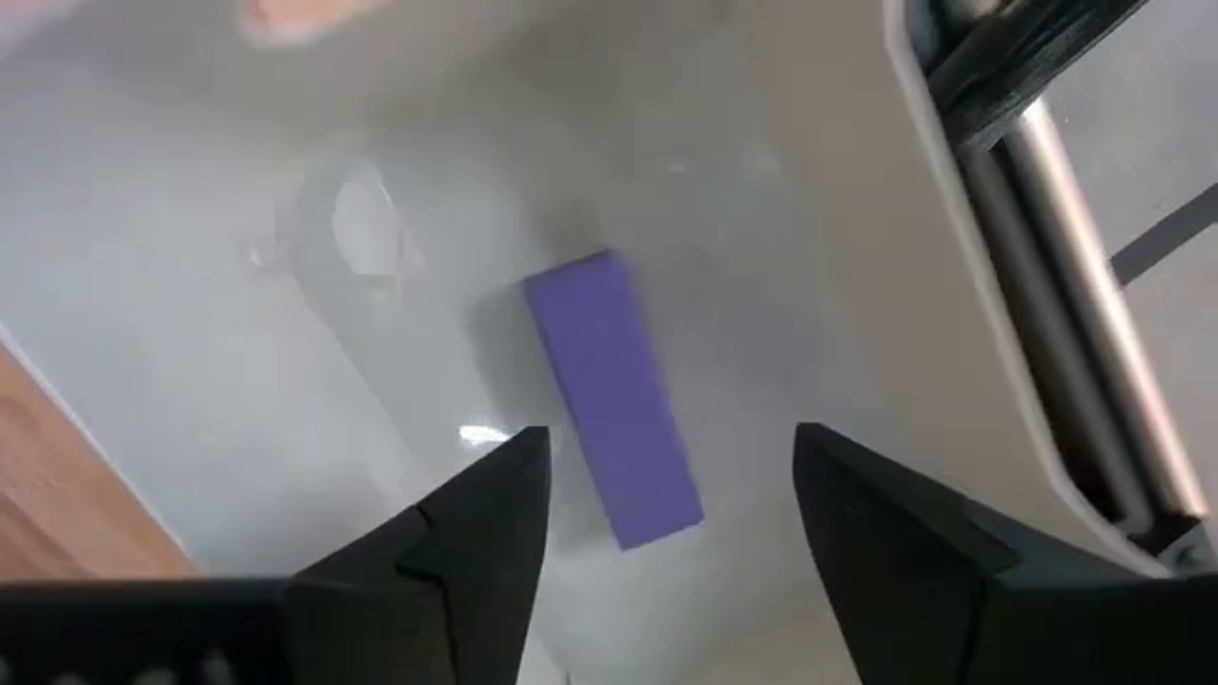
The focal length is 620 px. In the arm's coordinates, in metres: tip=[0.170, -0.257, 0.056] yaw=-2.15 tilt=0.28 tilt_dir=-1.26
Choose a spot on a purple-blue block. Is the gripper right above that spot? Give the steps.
Purple-blue block: at (581, 301)
Spot straight below the gripper: (625, 389)
Gap right in the picture ≈ -0.012 m
Gap up in the picture ≈ 0.023 m
Picture right, in the arm's axes = (cos(yaw), sin(yaw)) = (cos(-2.15), sin(-2.15)) = (-0.547, -0.837)
Picture up, in the arm's axes = (-sin(yaw), cos(yaw)) = (0.837, -0.547)
Move = gap right · picture right + gap up · picture up = -0.012 · (-0.547, -0.837) + 0.023 · (0.837, -0.547) = (0.026, -0.003) m
New position = tip + move = (0.170, -0.257) + (0.026, -0.003) = (0.196, -0.260) m
Distance to move = √(0.026² + (-0.003)²) = 0.026 m
Lined up (within 0.02 m)? 0.026 ≥ 0.02, so no
